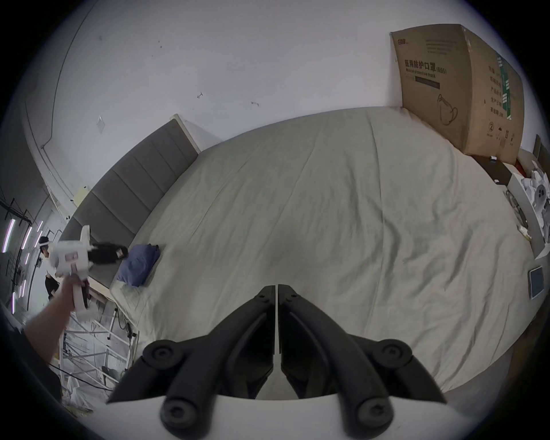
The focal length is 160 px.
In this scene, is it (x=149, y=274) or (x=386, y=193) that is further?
(x=149, y=274)

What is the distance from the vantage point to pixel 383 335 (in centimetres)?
15.5

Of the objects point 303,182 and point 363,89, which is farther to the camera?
point 363,89

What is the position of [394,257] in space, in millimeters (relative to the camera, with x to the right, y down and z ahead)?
(199, 62, 220)

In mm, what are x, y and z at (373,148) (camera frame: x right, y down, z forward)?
(313, -228, 420)

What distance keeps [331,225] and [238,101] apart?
0.996 m

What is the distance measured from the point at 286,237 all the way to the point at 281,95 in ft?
2.966

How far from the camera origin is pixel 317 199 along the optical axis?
36.1cm

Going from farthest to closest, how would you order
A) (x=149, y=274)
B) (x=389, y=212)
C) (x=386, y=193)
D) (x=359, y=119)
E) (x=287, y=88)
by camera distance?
1. (x=287, y=88)
2. (x=359, y=119)
3. (x=149, y=274)
4. (x=386, y=193)
5. (x=389, y=212)

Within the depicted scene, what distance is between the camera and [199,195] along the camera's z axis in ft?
1.960

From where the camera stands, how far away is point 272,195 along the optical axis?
428 millimetres

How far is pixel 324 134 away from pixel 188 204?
61.4 centimetres

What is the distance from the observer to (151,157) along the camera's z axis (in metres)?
0.755

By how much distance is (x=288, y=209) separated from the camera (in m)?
0.373

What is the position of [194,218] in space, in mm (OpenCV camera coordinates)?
(-266, -4, 499)

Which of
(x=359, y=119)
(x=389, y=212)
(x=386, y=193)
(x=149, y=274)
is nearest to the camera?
(x=389, y=212)

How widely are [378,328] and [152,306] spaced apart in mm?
510

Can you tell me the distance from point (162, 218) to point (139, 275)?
0.305 m

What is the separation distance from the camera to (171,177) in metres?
0.898

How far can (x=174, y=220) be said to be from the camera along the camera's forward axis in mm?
553

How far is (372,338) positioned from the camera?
0.524 ft

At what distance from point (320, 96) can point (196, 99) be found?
0.821 meters

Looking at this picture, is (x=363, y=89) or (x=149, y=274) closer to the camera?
(x=149, y=274)
